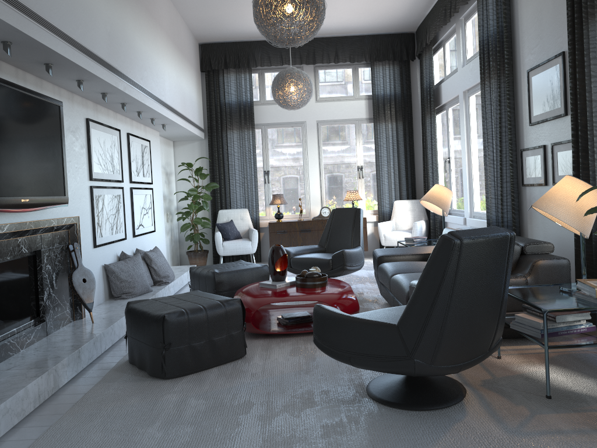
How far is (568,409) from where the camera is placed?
224 centimetres

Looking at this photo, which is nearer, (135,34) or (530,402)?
(530,402)

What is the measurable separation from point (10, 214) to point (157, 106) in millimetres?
2316

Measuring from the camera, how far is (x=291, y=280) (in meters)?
3.96

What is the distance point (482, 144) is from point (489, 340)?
3.80 m

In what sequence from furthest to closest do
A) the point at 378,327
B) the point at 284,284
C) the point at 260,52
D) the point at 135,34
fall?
1. the point at 260,52
2. the point at 135,34
3. the point at 284,284
4. the point at 378,327

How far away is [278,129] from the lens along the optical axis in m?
7.84

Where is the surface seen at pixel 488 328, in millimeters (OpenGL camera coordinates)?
(818, -540, -2226)

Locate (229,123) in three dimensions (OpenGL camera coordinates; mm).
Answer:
(-1028, 1180, -7690)

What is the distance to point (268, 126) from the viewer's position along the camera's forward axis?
7807mm

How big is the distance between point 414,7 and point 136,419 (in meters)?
5.94

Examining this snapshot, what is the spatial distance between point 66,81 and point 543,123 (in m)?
3.66

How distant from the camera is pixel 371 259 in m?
7.34

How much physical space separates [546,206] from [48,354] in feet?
9.44

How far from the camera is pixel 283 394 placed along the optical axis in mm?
2567

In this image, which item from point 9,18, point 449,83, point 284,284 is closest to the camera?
point 9,18

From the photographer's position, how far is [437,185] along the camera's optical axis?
526 centimetres

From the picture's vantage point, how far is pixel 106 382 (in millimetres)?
2903

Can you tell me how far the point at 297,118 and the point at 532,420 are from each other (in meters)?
6.15

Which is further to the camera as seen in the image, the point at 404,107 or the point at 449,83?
the point at 404,107

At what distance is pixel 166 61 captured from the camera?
5611 mm

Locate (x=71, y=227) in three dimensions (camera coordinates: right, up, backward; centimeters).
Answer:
(-167, -18, -380)

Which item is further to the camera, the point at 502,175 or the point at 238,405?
the point at 502,175
